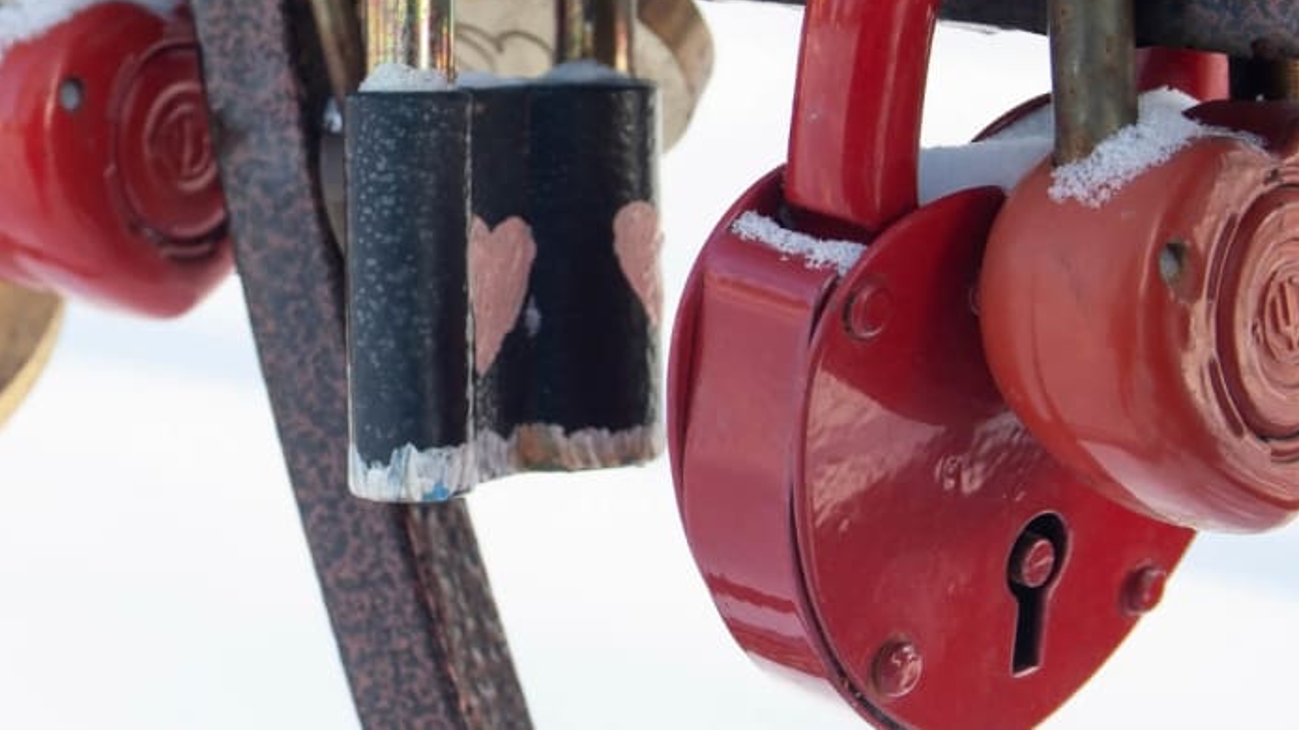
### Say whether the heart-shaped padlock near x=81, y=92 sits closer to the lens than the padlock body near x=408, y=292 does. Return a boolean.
false

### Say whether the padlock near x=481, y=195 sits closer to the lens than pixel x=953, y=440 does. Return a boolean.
false

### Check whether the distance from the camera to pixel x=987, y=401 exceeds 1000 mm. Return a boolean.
false

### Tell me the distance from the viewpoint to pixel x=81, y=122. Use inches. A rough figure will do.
22

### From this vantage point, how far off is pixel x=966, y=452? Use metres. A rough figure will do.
0.42

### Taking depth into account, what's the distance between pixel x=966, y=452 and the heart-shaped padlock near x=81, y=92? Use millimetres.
188

